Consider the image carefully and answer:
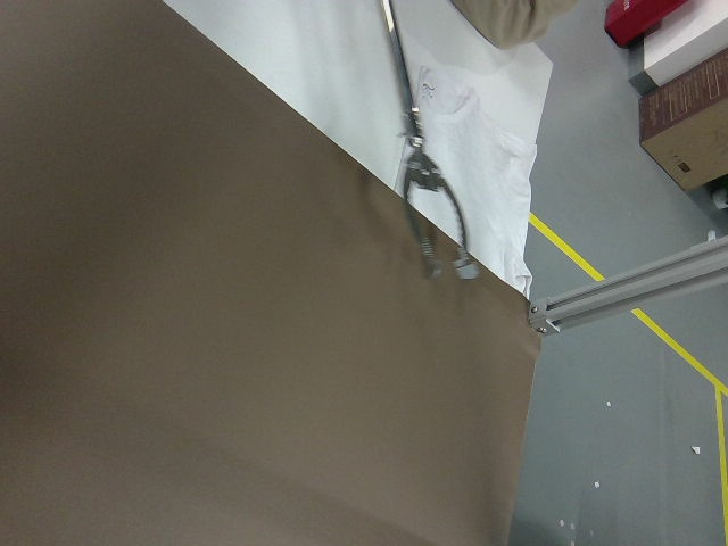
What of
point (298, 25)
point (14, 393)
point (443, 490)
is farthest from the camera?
point (298, 25)

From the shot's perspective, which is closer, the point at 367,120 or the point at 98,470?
the point at 98,470

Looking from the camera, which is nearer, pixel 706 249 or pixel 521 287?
pixel 706 249

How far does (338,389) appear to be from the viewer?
458 millimetres

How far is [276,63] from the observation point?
57.2cm

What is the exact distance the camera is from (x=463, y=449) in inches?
20.45

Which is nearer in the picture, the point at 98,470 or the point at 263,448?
the point at 98,470

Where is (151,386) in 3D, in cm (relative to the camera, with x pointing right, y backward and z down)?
(-15.0, -37.0, 8.1)

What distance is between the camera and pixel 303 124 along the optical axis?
0.536 metres

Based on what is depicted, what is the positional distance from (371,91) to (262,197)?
256mm

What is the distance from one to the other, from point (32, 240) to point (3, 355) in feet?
0.259

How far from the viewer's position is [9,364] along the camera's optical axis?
1.069 feet

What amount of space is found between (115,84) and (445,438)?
0.428 meters

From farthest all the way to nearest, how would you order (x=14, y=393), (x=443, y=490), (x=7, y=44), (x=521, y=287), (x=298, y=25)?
1. (x=521, y=287)
2. (x=298, y=25)
3. (x=443, y=490)
4. (x=7, y=44)
5. (x=14, y=393)

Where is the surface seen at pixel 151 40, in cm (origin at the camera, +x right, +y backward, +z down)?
(-18.4, -45.4, -20.0)

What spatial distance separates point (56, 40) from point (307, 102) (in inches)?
9.75

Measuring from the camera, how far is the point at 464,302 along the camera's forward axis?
0.592m

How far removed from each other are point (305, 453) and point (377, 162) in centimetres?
34.0

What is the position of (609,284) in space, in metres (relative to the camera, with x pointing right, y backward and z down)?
(0.283, -0.611, 0.016)

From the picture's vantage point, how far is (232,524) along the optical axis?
14.61 inches

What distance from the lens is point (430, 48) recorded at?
75.1cm

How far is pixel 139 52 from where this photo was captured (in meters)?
0.442

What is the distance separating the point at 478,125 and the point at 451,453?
466mm
